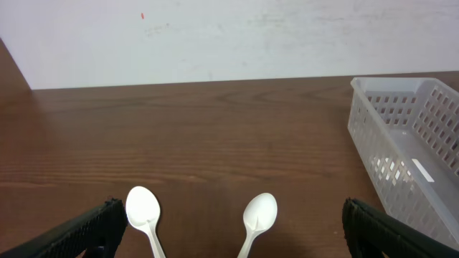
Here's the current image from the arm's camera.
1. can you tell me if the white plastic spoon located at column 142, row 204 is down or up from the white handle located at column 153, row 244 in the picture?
Up
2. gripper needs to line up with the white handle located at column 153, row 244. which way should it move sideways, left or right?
Left
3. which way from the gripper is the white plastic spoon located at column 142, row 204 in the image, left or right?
Left
